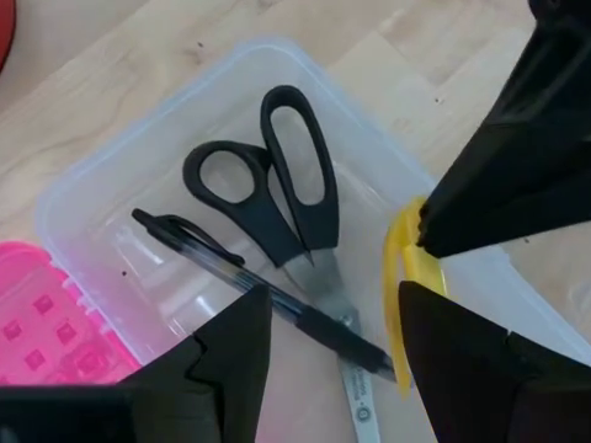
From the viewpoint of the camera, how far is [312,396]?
17.1 centimetres

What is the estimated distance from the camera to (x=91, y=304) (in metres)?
0.176

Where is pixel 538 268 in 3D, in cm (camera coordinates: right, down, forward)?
(11.5, 2.2, 18.7)

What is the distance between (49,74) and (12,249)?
0.092 m

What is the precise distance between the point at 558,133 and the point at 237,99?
0.147 m

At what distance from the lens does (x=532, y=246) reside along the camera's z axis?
189 millimetres

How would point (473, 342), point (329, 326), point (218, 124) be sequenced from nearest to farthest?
1. point (473, 342)
2. point (329, 326)
3. point (218, 124)

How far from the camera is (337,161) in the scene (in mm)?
192

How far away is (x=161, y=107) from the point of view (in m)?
0.195

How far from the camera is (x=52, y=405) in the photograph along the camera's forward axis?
0.036 meters

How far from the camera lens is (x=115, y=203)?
18.4 cm

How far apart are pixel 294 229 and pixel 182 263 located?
0.174 feet

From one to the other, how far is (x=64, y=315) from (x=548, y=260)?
0.224m

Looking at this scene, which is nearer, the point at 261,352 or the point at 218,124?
the point at 261,352

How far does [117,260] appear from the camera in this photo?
17.8 cm

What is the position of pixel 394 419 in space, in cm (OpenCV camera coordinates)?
(4.3, 8.6, 17.1)

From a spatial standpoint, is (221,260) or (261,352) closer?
(261,352)
